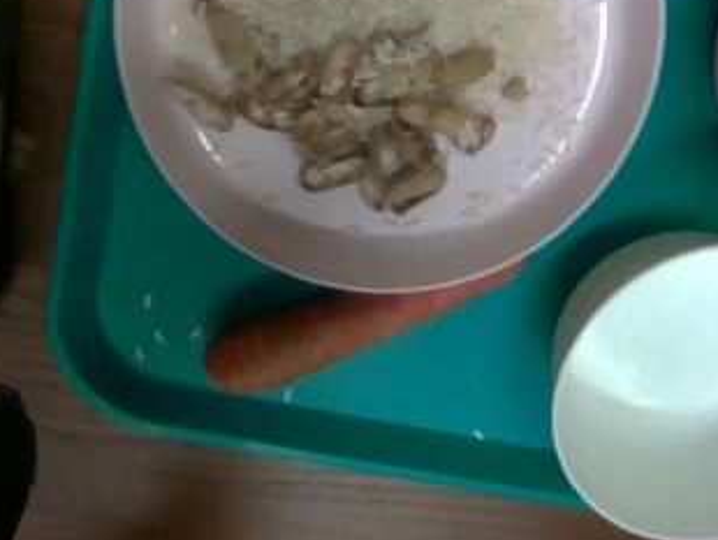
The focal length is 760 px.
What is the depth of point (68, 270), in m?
0.277
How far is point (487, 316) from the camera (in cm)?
30.2
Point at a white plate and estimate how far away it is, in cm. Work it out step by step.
Pixel: (522, 186)
Edge pixels: (116, 17), (661, 17)
Span in pixels = 661 - 116 = 545 px
Real span: about 18.6 cm
Depth = focal length * real span / span in pixels = 760 * 18.6 / 545 = 25.9 cm
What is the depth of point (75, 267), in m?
0.279
